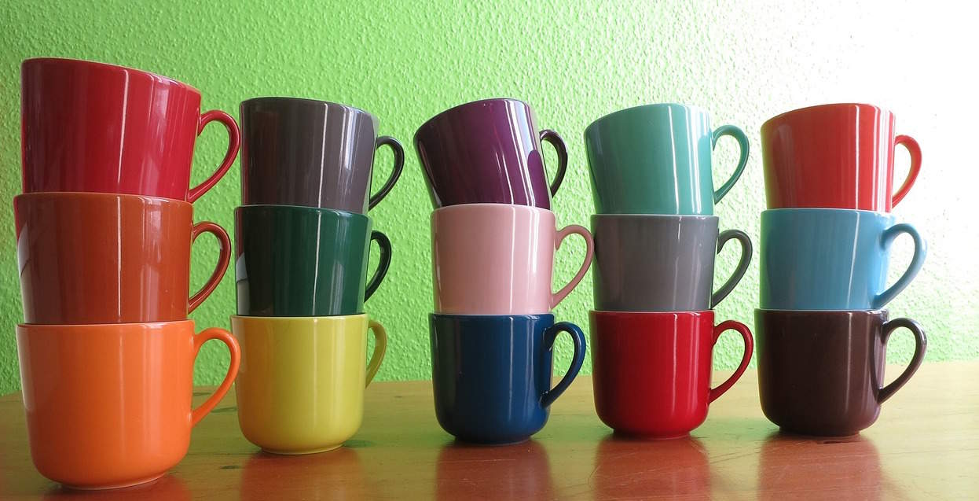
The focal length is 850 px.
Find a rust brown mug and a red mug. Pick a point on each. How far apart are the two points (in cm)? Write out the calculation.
Rust brown mug: at (110, 257), depth ~ 47.7 cm
Red mug: at (112, 130), depth ~ 47.7 cm
Gap across the image ~ 7.1 cm
Depth gap = 47.7 - 47.7 = 0.0 cm
Total distance = sqrt(gap across the image**2 + depth gap**2) = sqrt(7.1**2 + 0.0**2) = 7.1 cm
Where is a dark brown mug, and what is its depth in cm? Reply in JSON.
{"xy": [827, 366], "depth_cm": 59.5}
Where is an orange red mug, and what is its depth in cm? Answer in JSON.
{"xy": [112, 399], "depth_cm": 47.8}
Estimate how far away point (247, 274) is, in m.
0.55
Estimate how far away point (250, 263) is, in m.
0.55
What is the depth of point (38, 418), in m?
0.48
